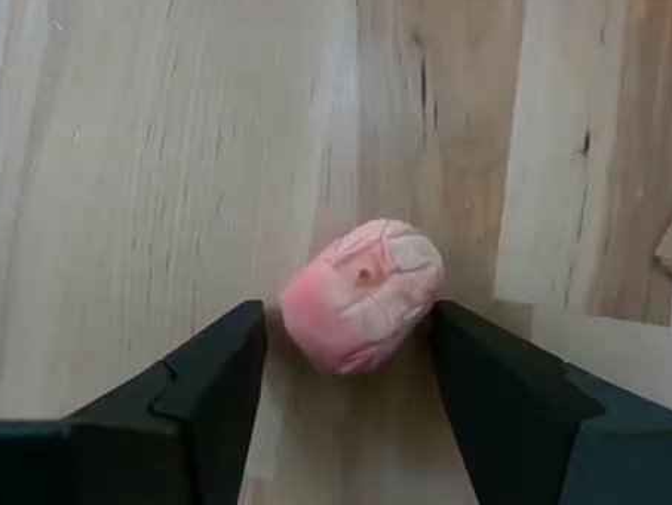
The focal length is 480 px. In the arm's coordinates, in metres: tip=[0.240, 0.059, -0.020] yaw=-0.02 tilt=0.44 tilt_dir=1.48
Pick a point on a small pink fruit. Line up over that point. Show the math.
Small pink fruit: pixel (362, 293)
Going straight down, the gripper lands at: (356, 325)
Gap right in the picture: about 0.000 m
Gap up in the picture: about 0.008 m
Picture right, in the arm's axes = (cos(yaw), sin(yaw)) = (cos(-0.02), sin(-0.02)) = (1.000, -0.020)
Picture up, in the arm's axes = (-sin(yaw), cos(yaw)) = (0.020, 1.000)
Move = gap right * picture right + gap up * picture up = 0.000 * (1.000, -0.020) + 0.008 * (0.020, 1.000) = (0.000, 0.008) m
New position = tip + move = (0.240, 0.059) + (0.000, 0.008) = (0.240, 0.067) m
Length of the move = sqrt(0.000^2 + 0.008^2) = 0.008 m
Lined up before moving (within 0.02 m)? 0.008 < 0.02, so yes
